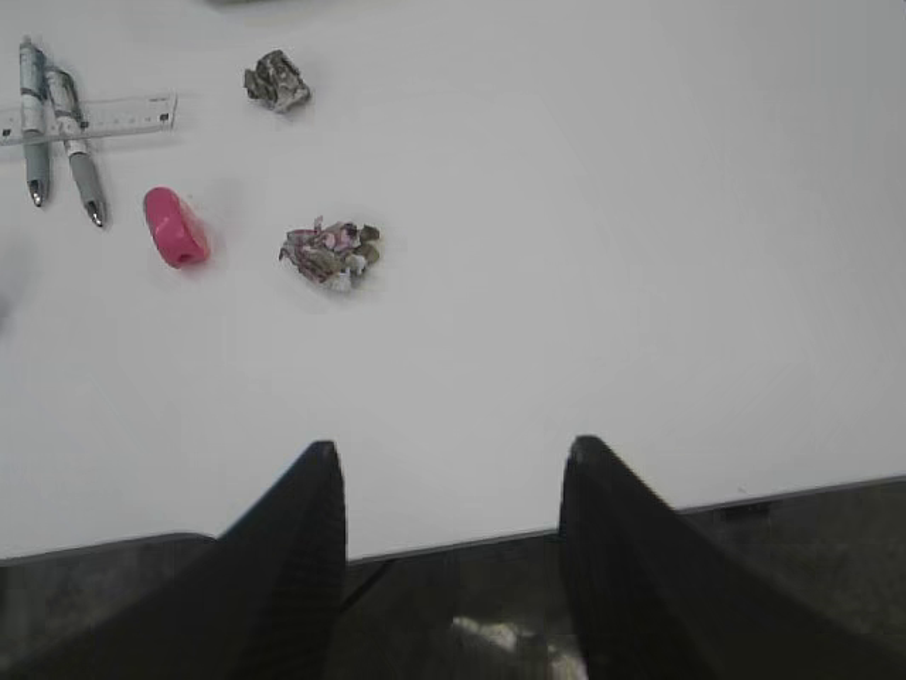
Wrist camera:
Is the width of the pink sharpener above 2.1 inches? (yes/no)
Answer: No.
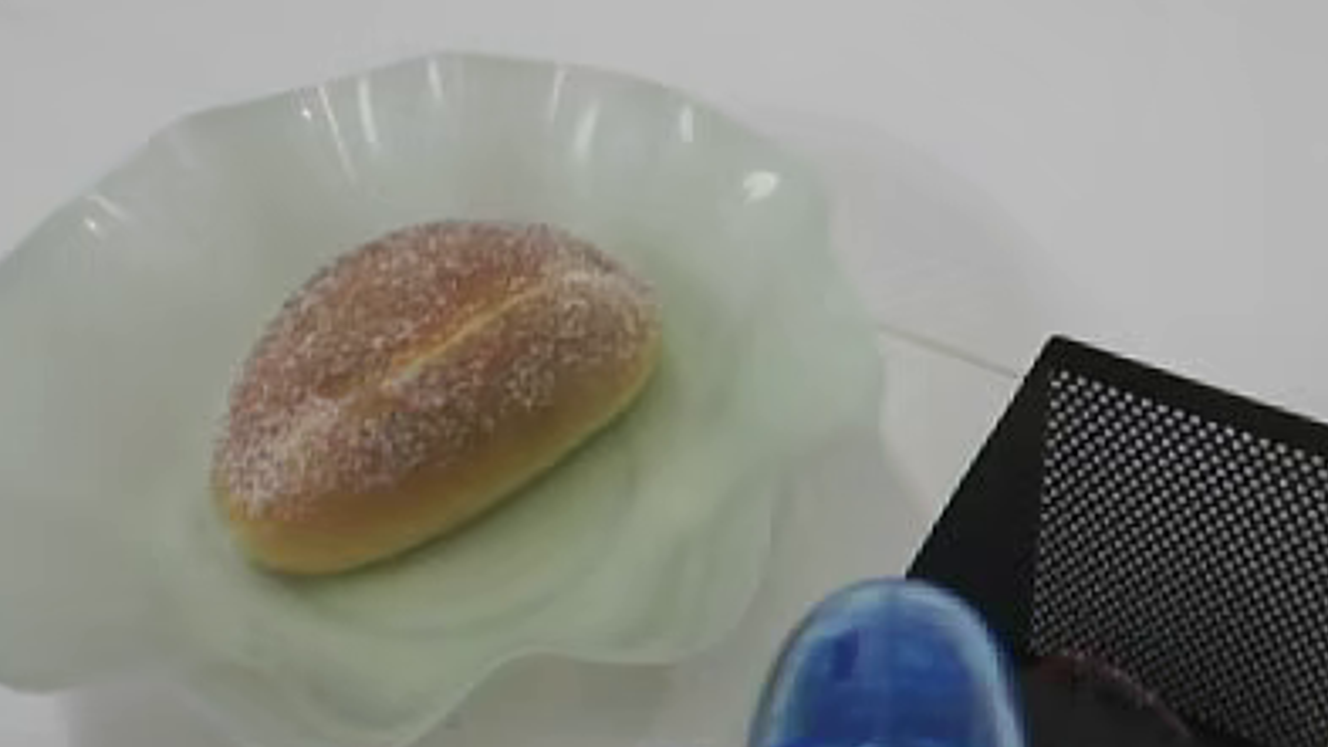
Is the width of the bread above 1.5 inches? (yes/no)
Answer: Yes.
